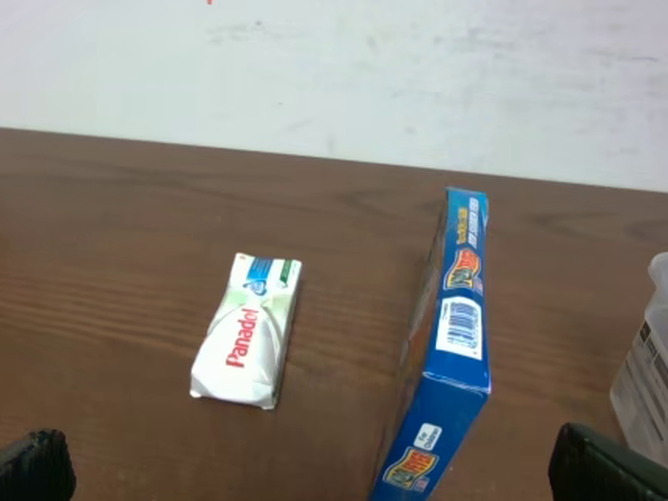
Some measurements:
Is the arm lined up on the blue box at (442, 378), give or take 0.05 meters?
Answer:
Nope
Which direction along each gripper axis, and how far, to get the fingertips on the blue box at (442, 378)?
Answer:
Right by 0.055 meters; down by 0.048 meters; forward by 0.084 meters
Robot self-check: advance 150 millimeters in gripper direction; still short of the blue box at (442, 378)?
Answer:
Nope
